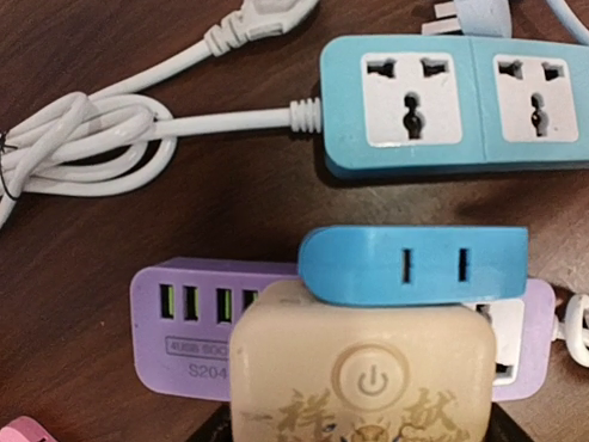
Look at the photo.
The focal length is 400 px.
<question>State whether the blue adapter lies to the right or left of the purple power strip as seen in the image.</question>
<answer>right</answer>
<question>For a robot that picked up the purple power strip, which way would it carry it to reach the beige plug block near (363,397), left or right in the frame?</question>
<answer>right</answer>
<question>which way does the blue adapter move in the image to get to the beige plug block near (363,397), up or down?</question>
<answer>down</answer>
<question>In this wrist-camera image, is the purple power strip closer to the camera than the beige plug block near (363,397) or farther from it?</question>
<answer>farther</answer>
<question>Relative to the blue adapter, is the purple power strip closer to or farther from the camera?</question>
<answer>farther</answer>
